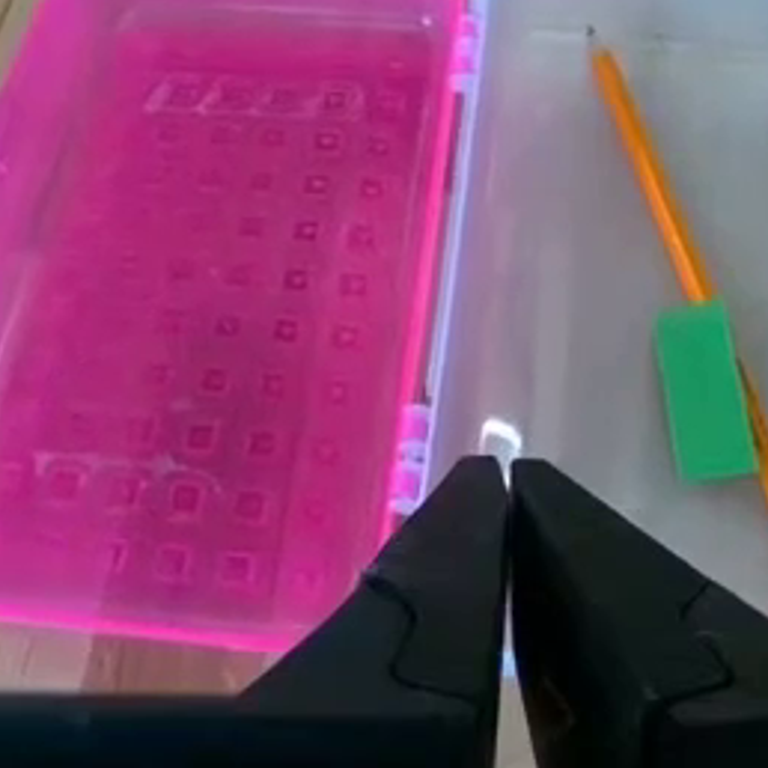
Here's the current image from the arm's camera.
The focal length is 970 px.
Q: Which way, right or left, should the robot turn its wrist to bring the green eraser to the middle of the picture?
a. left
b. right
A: b
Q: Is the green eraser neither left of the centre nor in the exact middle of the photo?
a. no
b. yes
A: b
